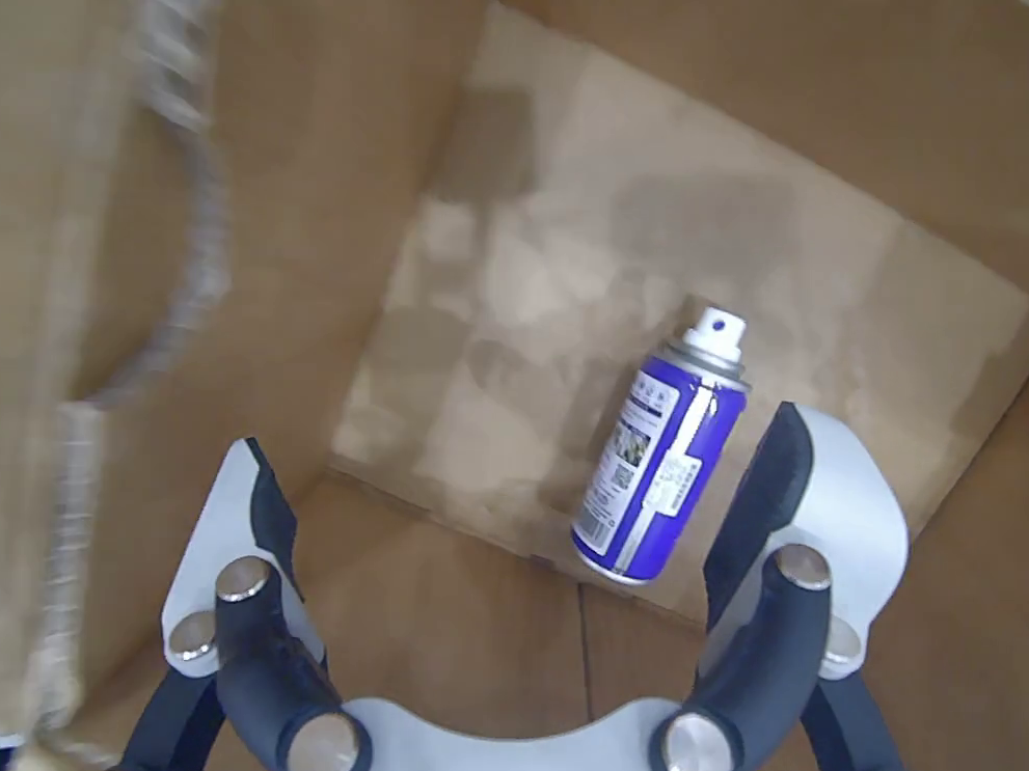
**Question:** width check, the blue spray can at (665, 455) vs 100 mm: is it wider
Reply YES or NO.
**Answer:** NO.

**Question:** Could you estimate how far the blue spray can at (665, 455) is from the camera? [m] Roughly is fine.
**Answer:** 0.19

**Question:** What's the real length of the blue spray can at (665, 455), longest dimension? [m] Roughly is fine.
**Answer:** 0.12

